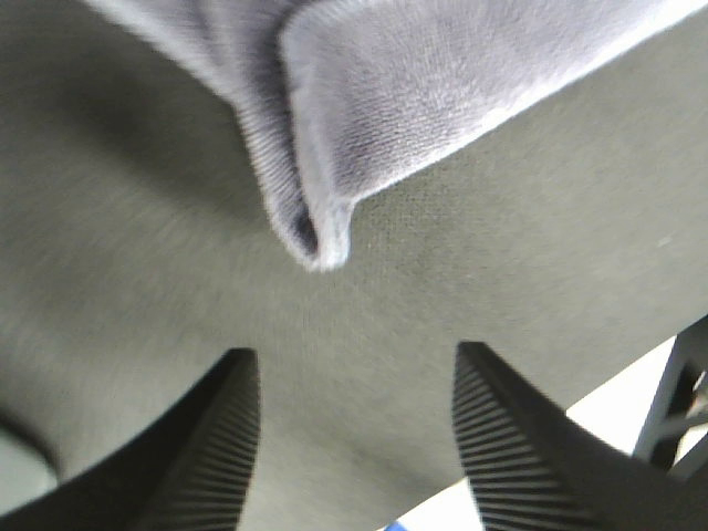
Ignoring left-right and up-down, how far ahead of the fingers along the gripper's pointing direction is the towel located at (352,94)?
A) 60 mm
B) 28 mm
A)

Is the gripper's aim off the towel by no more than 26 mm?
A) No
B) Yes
A)

